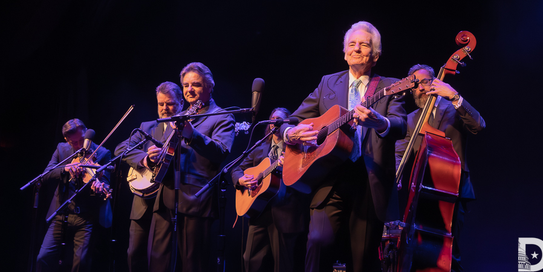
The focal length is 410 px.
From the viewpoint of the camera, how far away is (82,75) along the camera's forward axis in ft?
20.3

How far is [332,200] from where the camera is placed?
7.54 ft

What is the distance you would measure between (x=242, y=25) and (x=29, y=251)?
4398 mm

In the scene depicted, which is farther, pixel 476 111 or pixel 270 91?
pixel 270 91

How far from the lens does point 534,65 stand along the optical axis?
462 cm

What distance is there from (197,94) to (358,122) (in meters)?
2.03

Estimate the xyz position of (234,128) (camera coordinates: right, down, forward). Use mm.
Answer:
(-347, -68, 3811)

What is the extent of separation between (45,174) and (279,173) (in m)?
3.11

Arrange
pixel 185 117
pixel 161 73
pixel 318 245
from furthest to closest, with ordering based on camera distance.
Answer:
pixel 161 73 > pixel 185 117 > pixel 318 245

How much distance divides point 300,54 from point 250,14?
38.7 inches

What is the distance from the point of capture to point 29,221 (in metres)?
6.00

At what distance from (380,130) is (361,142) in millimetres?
193

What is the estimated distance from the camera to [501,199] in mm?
4526

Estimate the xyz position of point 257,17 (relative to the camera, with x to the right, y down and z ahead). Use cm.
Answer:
(-19, -169, 583)

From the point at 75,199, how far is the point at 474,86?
4.94 meters

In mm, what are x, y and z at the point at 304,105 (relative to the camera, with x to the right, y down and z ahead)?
(222, -208, 2742)

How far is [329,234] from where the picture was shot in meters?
2.24

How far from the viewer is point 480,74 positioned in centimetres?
471

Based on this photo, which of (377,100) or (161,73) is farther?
(161,73)

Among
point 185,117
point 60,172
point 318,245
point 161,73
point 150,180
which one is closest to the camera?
point 318,245

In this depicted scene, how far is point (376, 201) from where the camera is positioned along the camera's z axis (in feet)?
7.14

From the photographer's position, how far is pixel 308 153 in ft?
7.97

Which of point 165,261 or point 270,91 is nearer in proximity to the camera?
point 165,261
